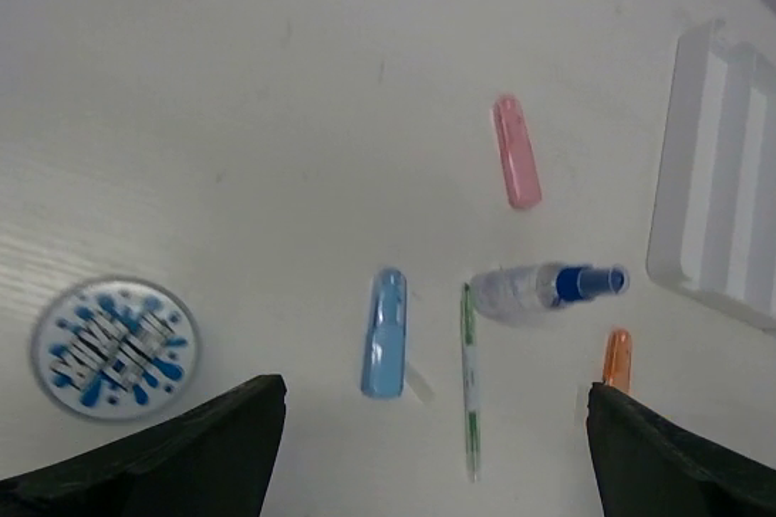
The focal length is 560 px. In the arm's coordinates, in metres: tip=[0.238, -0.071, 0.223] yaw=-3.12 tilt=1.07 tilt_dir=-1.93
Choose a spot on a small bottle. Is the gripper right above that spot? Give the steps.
Small bottle: at (506, 294)
Spot straight below the gripper: (245, 377)
Gap right in the picture ≈ 0.156 m
Gap up in the picture ≈ 0.056 m
Picture right, in the arm's axes = (cos(yaw), sin(yaw)) = (cos(-3.12), sin(-3.12)) = (-1.000, -0.022)
Picture up, in the arm's axes = (-sin(yaw), cos(yaw)) = (0.022, -1.000)
Move = gap right × picture right + gap up × picture up = 0.156 × (-1.000, -0.022) + 0.056 × (0.022, -1.000) = (-0.155, -0.059) m
Goal = tip + move = (0.238, -0.071) + (-0.155, -0.059) = (0.083, -0.130) m
Distance to move = √((-0.155)² + (-0.059)²) = 0.166 m
Lined up (within 0.02 m)? 0.166 ≥ 0.02, so no
